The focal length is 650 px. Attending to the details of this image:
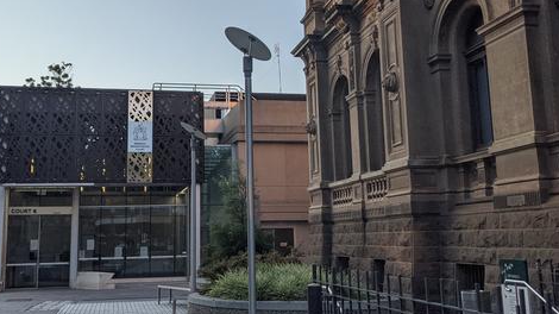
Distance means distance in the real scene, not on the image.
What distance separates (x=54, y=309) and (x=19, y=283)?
12.6 m

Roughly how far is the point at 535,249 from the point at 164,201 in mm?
24407

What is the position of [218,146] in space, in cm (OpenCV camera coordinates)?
(-326, -54, 3449)

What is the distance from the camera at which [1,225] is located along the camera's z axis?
2945 cm

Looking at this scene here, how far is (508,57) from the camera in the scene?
12202 mm

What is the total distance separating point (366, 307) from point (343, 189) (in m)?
14.0

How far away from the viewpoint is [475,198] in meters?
13.4

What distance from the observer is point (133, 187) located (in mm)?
32519

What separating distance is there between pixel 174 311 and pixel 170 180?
602 inches

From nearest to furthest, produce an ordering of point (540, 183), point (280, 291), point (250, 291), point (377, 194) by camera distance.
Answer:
point (250, 291), point (540, 183), point (280, 291), point (377, 194)

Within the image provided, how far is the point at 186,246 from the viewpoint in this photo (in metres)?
33.2

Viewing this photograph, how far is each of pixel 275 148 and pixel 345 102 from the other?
12.1 metres

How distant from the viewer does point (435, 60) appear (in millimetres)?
14926

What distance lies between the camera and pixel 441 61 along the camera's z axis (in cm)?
1491

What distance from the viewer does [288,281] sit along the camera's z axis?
534 inches

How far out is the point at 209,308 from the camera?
1358cm

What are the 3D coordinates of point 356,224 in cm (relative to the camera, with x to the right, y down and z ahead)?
(212, 186, 1814)

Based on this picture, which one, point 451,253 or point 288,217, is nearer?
point 451,253

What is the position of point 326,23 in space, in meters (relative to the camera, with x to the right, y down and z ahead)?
(1.50, -4.27, 20.72)

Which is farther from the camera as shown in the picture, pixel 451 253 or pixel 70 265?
pixel 70 265

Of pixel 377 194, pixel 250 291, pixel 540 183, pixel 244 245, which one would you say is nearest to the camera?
pixel 250 291

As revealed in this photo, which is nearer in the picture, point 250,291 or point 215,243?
point 250,291

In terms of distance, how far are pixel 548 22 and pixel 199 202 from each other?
898 inches
